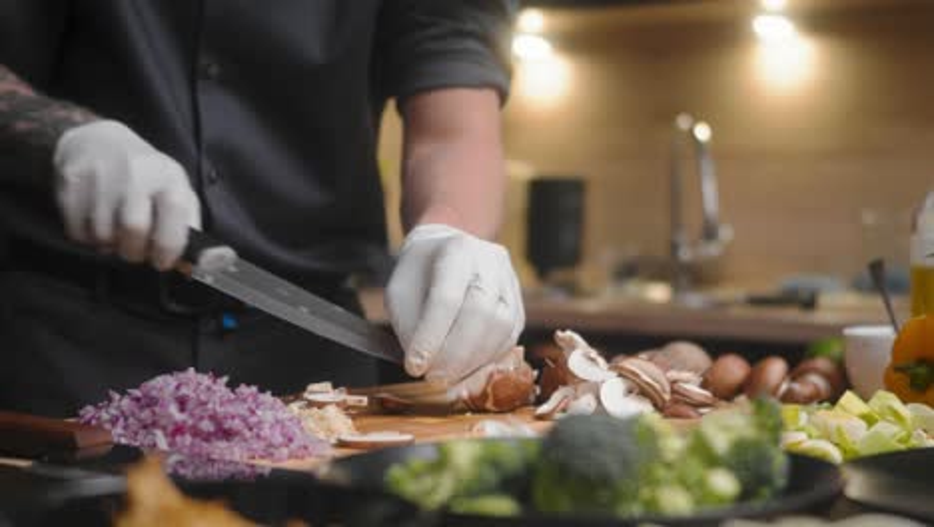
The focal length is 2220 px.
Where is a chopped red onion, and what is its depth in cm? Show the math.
Pixel: (204, 420)
Endpoints: (84, 408), (326, 444)
Apparent size = √((326 − 84)² + (444 − 408)²) = 245 px
Physical size ≈ 16.1 cm
Distance = focal length × physical size / apparent size = 2220 × 16.1 / 245 = 145.9 cm
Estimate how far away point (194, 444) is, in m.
1.44
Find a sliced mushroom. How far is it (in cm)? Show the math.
Pixel: (376, 440)
Endpoints: (338, 442), (414, 438)
Apparent size = √((414 − 338)² + (442 − 438)²) = 76 px
Physical size ≈ 5.1 cm
Distance = focal length × physical size / apparent size = 2220 × 5.1 / 76 = 149.0 cm
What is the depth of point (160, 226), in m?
1.52
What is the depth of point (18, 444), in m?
1.41
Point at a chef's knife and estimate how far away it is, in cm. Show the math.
Pixel: (282, 298)
Endpoints: (186, 250), (402, 356)
Apparent size = √((402 − 186)² + (356 − 250)²) = 241 px
Physical size ≈ 17.1 cm
Distance = focal length × physical size / apparent size = 2220 × 17.1 / 241 = 157.5 cm
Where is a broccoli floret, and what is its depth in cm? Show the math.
Pixel: (462, 472)
Endpoints: (388, 488), (533, 458)
Apparent size = √((533 − 388)² + (488 − 458)²) = 148 px
Physical size ≈ 7.8 cm
Distance = focal length × physical size / apparent size = 2220 × 7.8 / 148 = 117.0 cm
